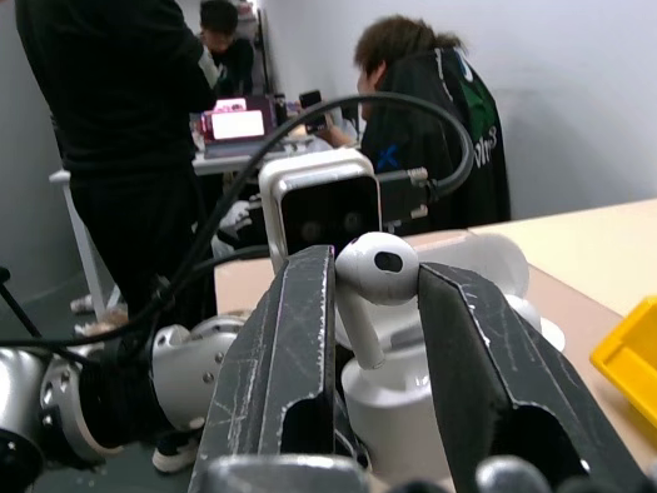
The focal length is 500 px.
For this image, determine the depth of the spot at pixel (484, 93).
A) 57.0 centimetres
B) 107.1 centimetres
B) 107.1 centimetres
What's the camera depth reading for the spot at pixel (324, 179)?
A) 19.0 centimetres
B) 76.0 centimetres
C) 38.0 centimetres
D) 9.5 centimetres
A) 19.0 centimetres
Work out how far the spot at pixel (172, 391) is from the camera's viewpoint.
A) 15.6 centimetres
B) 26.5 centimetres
B) 26.5 centimetres
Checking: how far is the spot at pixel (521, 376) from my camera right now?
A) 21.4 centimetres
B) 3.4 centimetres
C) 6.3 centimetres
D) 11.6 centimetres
C) 6.3 centimetres
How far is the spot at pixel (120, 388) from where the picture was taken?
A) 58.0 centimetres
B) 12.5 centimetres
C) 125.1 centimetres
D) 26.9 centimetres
D) 26.9 centimetres
